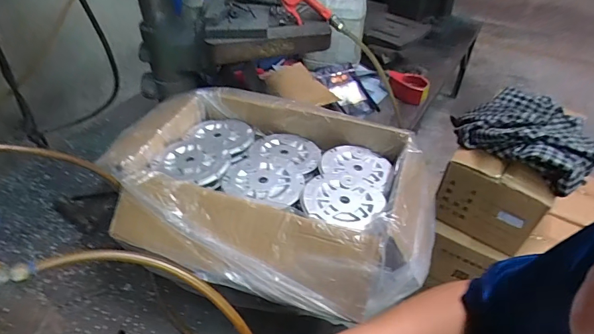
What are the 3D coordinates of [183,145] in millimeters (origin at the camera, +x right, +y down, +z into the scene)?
(-212, -40, 736)

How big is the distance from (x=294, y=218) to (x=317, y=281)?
0.095 meters

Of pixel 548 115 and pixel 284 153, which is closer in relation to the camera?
pixel 284 153

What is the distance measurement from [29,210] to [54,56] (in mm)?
467

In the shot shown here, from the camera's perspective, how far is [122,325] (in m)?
0.678

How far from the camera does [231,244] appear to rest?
59.2cm

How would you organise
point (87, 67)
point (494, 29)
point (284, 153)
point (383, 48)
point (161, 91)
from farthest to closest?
point (494, 29), point (383, 48), point (87, 67), point (161, 91), point (284, 153)

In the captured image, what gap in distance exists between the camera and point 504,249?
3.341ft

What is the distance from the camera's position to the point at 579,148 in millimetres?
893

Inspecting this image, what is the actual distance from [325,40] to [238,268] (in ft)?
1.631

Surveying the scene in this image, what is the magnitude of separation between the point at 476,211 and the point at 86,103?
47.97 inches

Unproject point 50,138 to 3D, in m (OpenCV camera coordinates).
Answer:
(-0.639, -0.073, 1.019)

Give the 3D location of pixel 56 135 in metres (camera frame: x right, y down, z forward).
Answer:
(-0.629, -0.082, 1.027)

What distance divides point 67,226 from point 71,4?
53.8cm

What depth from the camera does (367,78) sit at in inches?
46.88

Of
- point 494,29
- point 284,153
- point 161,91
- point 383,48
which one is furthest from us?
point 494,29

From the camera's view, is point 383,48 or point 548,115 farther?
point 383,48

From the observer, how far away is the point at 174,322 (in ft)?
2.239

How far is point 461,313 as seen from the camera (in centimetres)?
40.8

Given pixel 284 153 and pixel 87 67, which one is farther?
pixel 87 67

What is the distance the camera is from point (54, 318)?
1.211 feet

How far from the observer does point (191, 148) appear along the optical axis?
0.734 metres

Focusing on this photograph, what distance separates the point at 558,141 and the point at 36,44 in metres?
1.324
